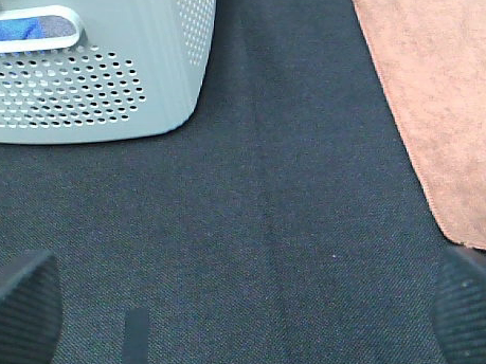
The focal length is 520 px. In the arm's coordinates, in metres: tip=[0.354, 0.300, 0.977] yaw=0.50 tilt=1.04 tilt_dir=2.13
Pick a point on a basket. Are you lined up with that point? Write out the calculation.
Basket: pixel (100, 77)
Where the gripper would land if it went straight down: below the image
Error right in the image ≈ -0.128 m
Error up in the image ≈ 0.252 m
Image right, in the arm's axes = (cos(yaw), sin(yaw)) = (cos(0.50), sin(0.50)) = (0.878, 0.479)
Image up, in the arm's axes = (-sin(yaw), cos(yaw)) = (-0.479, 0.878)
Move = error right × image right + error up × image up = -0.128 × (0.878, 0.479) + 0.252 × (-0.479, 0.878) = (-0.233, 0.160) m
Goal = tip + move = (0.354, 0.300) + (-0.233, 0.160) = (0.121, 0.460) m
Distance to move = √((-0.233)² + 0.160²) = 0.283 m
Lined up (within 0.02 m)? 0.283 ≥ 0.02, so no
